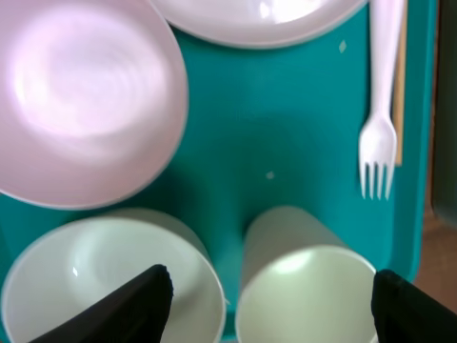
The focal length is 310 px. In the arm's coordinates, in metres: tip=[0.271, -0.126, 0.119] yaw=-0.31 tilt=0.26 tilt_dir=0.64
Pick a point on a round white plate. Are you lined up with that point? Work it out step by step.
Round white plate: at (258, 24)
Where the gripper would land: (244, 177)
Gap right in the picture ≈ 0.009 m
Gap up in the picture ≈ 0.097 m
Picture right, in the arm's axes = (cos(yaw), sin(yaw)) = (cos(-0.31), sin(-0.31)) = (0.952, -0.305)
Picture up, in the arm's axes = (-sin(yaw), cos(yaw)) = (0.305, 0.952)
Move = gap right × picture right + gap up × picture up = 0.009 × (0.952, -0.305) + 0.097 × (0.305, 0.952) = (0.038, 0.090) m
Goal = tip + move = (0.271, -0.126) + (0.038, 0.090) = (0.309, -0.036) m
Distance to move = √(0.038² + 0.090²) = 0.098 m
Lined up (within 0.02 m)? 0.098 ≥ 0.02, so no
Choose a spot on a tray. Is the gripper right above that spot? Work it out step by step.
Tray: at (267, 155)
Where the gripper would land: (244, 177)
Gap right in the picture ≈ 0.015 m
Gap up in the picture ≈ 0.015 m
Picture right, in the arm's axes = (cos(yaw), sin(yaw)) = (cos(-0.31), sin(-0.31)) = (0.952, -0.305)
Picture up, in the arm's axes = (-sin(yaw), cos(yaw)) = (0.305, 0.952)
Move = gap right × picture right + gap up × picture up = 0.015 × (0.952, -0.305) + 0.015 × (0.305, 0.952) = (0.019, 0.010) m
Goal = tip + move = (0.271, -0.126) + (0.019, 0.010) = (0.290, -0.116) m
Distance to move = √(0.019² + 0.010²) = 0.021 m
Lined up (within 0.02 m)? 0.021 ≥ 0.02, so no
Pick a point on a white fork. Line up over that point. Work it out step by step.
White fork: at (379, 136)
Where the gripper would land: (244, 177)
Gap right in the picture ≈ 0.092 m
Gap up in the picture ≈ 0.028 m
Picture right, in the arm's axes = (cos(yaw), sin(yaw)) = (cos(-0.31), sin(-0.31)) = (0.952, -0.305)
Picture up, in the arm's axes = (-sin(yaw), cos(yaw)) = (0.305, 0.952)
Move = gap right × picture right + gap up × picture up = 0.092 × (0.952, -0.305) + 0.028 × (0.305, 0.952) = (0.096, -0.001) m
Goal = tip + move = (0.271, -0.126) + (0.096, -0.001) = (0.367, -0.127) m
Distance to move = √(0.096² + (-0.001)²) = 0.096 m
Lined up to begin with (within 0.02 m)? 0.096 ≥ 0.02, so no
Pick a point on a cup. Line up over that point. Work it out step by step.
Cup: at (305, 300)
Where the gripper would land: (244, 177)
Gap right in the picture ≈ 0.036 m
Gap up in the picture ≈ -0.073 m
Picture right, in the arm's axes = (cos(yaw), sin(yaw)) = (cos(-0.31), sin(-0.31)) = (0.952, -0.305)
Picture up, in the arm's axes = (-sin(yaw), cos(yaw)) = (0.305, 0.952)
Move = gap right × picture right + gap up × picture up = 0.036 × (0.952, -0.305) + (-0.073) × (0.305, 0.952) = (0.012, -0.080) m
Goal = tip + move = (0.271, -0.126) + (0.012, -0.080) = (0.283, -0.206) m
Distance to move = √(0.012² + (-0.080)²) = 0.081 m
Lined up to begin with (within 0.02 m)? 0.081 ≥ 0.02, so no
